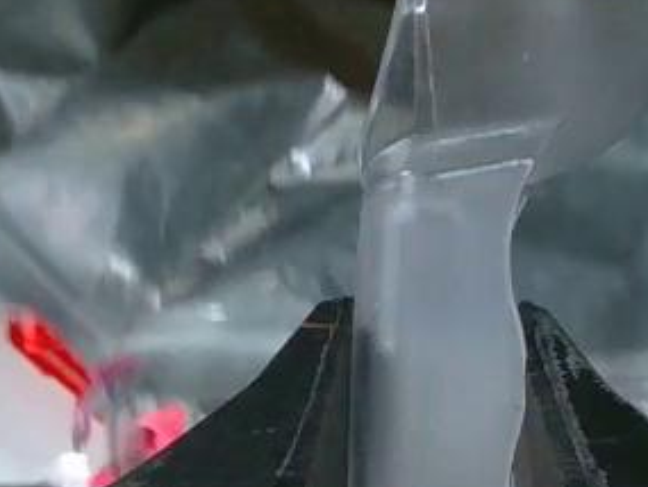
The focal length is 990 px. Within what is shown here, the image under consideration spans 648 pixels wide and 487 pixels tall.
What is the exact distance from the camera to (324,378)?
0.361 ft

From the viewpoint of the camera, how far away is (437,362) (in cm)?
12.2

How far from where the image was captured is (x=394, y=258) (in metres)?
0.128

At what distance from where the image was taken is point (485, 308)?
0.405 ft

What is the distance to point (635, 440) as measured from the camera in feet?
0.295

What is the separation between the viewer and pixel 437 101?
13.4cm

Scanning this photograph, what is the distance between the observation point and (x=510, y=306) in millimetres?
123

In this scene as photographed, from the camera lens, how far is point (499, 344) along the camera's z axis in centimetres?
12.2

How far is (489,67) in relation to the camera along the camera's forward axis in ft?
0.446
